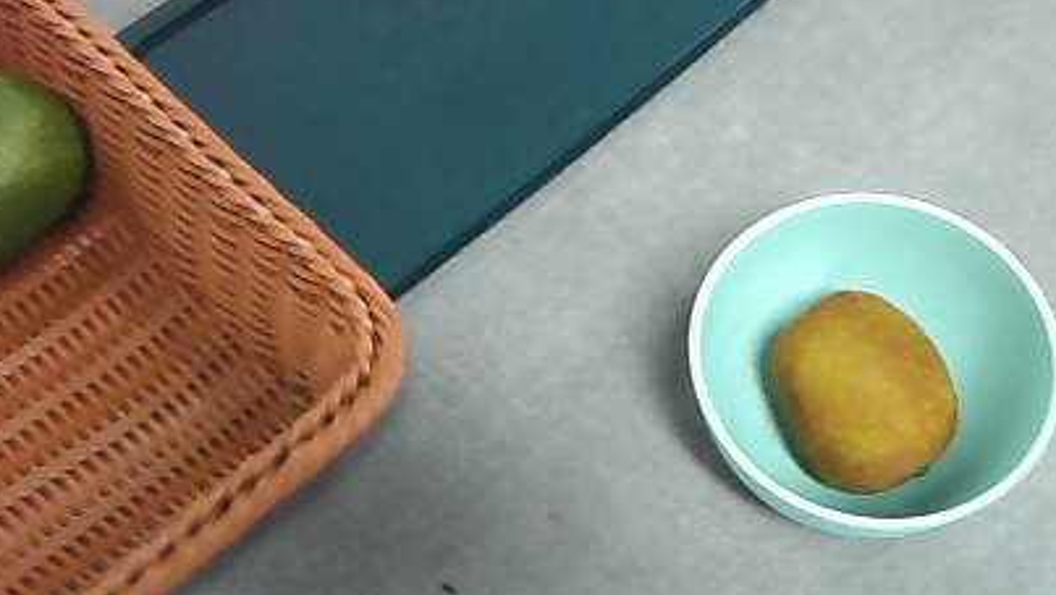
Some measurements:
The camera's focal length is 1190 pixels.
Tell me the width of the yellowish fruit in the real world. 2.3 inches
What's the depth to the yellowish fruit? 15.3 inches
